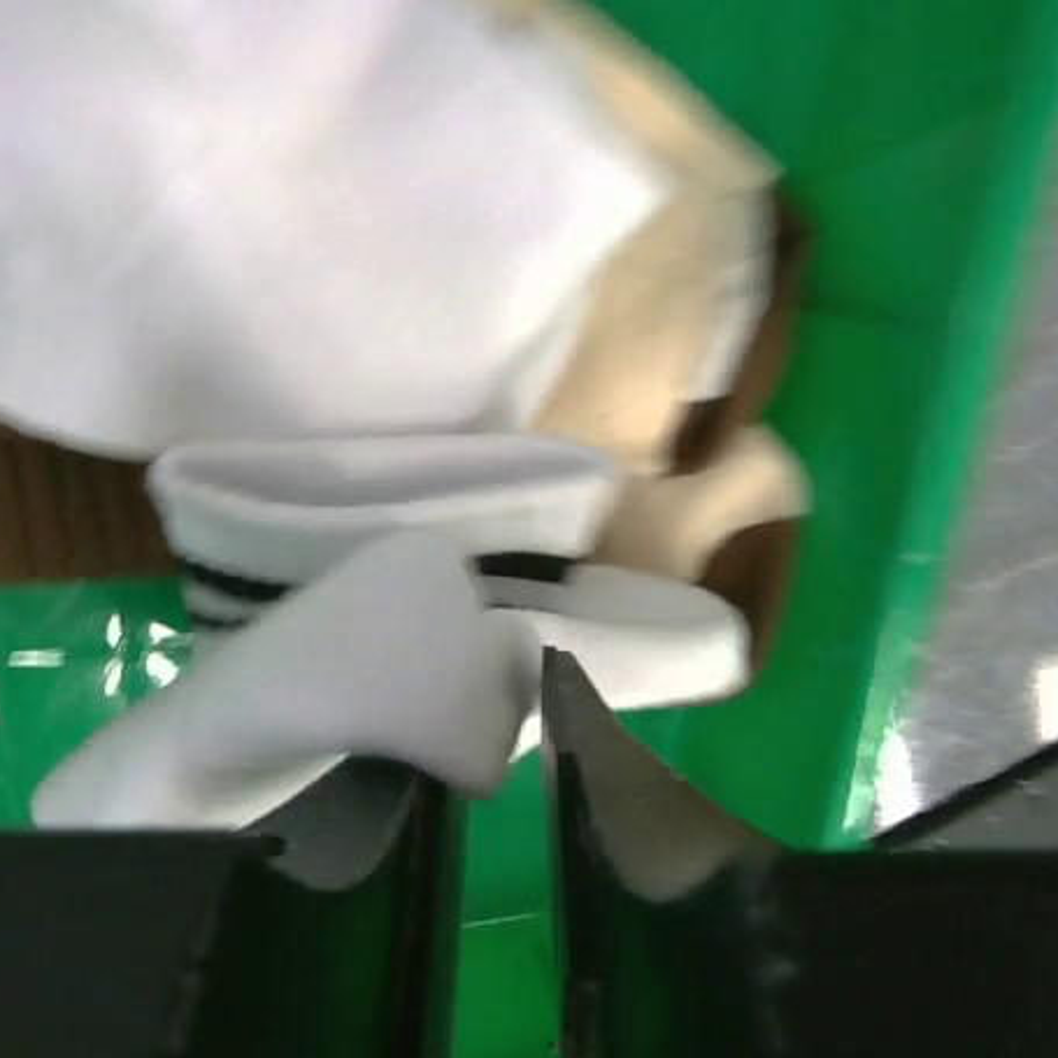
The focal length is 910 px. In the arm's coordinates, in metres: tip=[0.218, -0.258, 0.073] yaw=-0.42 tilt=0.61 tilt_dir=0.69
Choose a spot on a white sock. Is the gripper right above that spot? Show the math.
White sock: at (389, 584)
Spot straight below the gripper: (426, 558)
Gap right in the image: about -0.020 m
Gap up in the image: about 0.024 m (measured in the arm's xy plane; from this camera angle, the point appears below the landing spot)
Image right, in the arm's axes = (cos(yaw), sin(yaw)) = (cos(-0.42), sin(-0.42)) = (0.913, -0.408)
Image up, in the arm's axes = (-sin(yaw), cos(yaw)) = (0.408, 0.913)
Move = gap right * image right + gap up * image up = -0.020 * (0.913, -0.408) + 0.024 * (0.408, 0.913) = (-0.008, 0.030) m
Target = tip + move = (0.218, -0.258) + (-0.008, 0.030) = (0.210, -0.228) m
Distance to move = sqrt((-0.008)^2 + 0.030^2) = 0.031 m
Lined up (within 0.02 m)? 0.031 >= 0.02, so no
